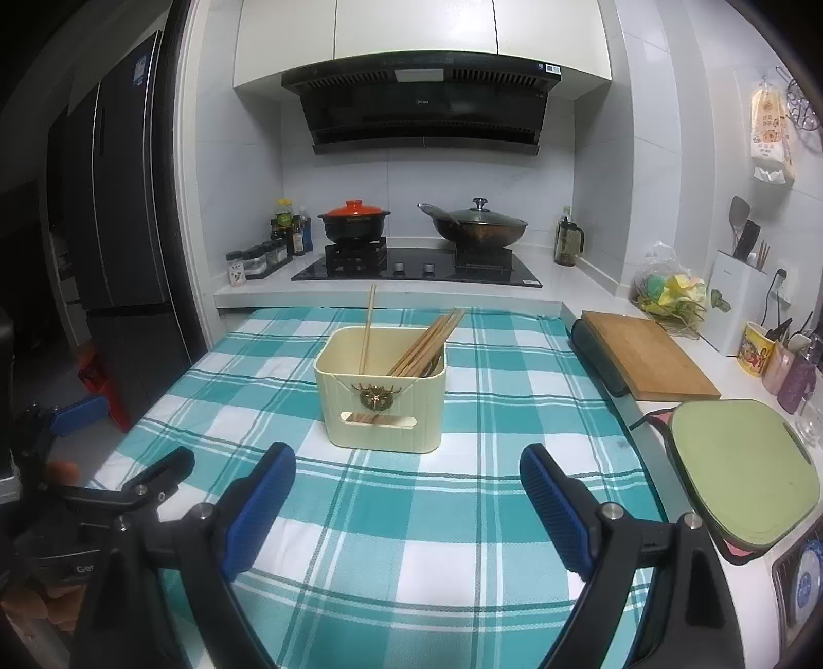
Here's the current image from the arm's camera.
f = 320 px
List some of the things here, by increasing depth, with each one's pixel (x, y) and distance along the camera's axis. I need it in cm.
- cream plastic basket: [412, 408], 37.2 cm
- wooden cutting board: [653, 367], 43.1 cm
- black wok with lid: [477, 226], 85.0 cm
- black gas stove: [376, 260], 101.6 cm

